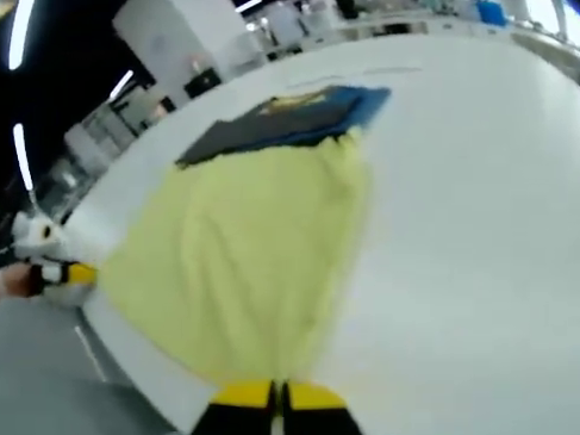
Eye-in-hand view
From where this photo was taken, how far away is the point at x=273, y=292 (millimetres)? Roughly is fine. I'd estimate 151 millimeters.
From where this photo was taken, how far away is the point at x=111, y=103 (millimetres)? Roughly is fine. I'd estimate 4156 millimeters.
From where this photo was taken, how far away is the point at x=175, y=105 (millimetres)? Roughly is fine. I'd estimate 2933 millimeters.
